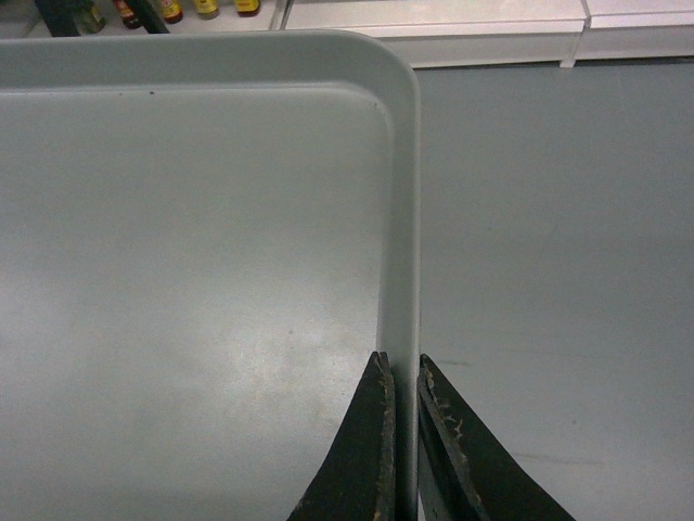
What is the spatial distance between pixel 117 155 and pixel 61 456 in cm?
9.0

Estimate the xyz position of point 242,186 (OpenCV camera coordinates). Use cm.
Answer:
(-3.4, -2.5, 13.2)

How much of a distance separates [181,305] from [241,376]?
1.04 inches

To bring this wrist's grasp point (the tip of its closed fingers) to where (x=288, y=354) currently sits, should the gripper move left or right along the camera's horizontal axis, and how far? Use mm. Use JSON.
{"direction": "left", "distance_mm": 25}

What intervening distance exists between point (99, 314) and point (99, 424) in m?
0.03

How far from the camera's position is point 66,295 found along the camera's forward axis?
0.403ft

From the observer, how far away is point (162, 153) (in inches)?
5.50

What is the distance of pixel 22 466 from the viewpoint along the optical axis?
0.338 ft

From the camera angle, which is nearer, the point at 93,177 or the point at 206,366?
the point at 206,366

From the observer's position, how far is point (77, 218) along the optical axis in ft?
0.44

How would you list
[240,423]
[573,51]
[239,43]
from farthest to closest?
[573,51], [239,43], [240,423]

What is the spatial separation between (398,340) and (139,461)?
0.221ft

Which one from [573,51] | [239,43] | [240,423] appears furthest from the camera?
[573,51]

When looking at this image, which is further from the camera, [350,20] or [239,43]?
[350,20]

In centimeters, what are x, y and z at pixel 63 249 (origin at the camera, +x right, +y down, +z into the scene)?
(-8.8, -0.6, 13.0)

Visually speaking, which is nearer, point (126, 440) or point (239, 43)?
point (126, 440)

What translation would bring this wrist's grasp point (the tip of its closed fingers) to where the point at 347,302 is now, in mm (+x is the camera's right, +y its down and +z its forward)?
(-11, -14, 10)

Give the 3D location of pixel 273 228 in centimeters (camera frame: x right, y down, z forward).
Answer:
(-2.3, -1.1, 12.4)

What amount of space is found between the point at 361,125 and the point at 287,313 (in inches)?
2.67

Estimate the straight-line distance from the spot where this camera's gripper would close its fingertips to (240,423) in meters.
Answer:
0.04

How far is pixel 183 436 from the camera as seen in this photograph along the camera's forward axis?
0.10 metres

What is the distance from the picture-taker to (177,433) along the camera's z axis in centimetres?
10.4

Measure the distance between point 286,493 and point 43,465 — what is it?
5.9cm

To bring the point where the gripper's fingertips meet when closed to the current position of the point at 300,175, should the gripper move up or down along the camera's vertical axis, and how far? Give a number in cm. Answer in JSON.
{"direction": "up", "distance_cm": 5.1}

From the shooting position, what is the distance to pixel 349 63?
14.0cm

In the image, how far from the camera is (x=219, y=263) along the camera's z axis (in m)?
0.12

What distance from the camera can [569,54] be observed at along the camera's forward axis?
4.344ft
